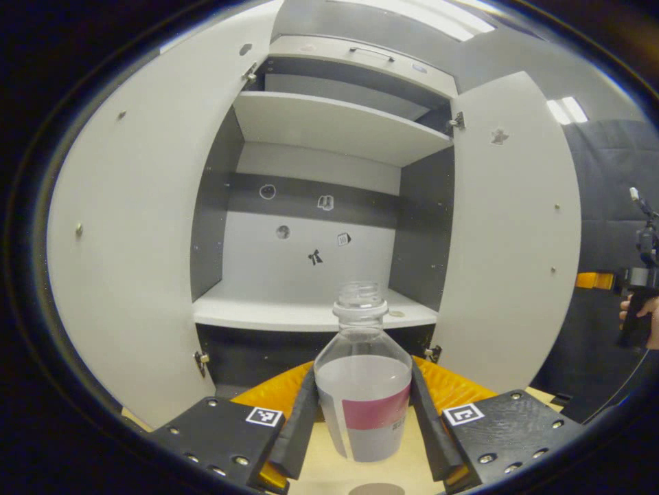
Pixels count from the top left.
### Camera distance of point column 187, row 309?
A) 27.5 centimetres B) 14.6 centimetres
A) 27.5 centimetres

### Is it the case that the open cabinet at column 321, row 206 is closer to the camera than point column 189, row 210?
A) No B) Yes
A) No

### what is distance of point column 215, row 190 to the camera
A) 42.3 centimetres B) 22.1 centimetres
A) 42.3 centimetres

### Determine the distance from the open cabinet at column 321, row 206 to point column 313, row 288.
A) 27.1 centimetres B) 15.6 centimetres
A) 27.1 centimetres

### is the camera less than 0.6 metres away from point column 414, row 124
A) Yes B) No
A) Yes

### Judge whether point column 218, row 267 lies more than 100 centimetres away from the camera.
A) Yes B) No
B) No

